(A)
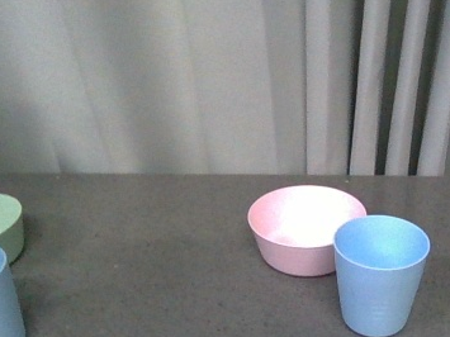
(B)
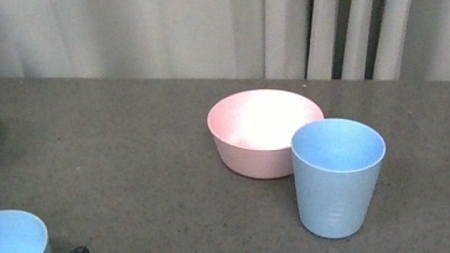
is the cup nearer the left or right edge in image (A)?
right
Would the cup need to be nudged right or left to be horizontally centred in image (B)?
left
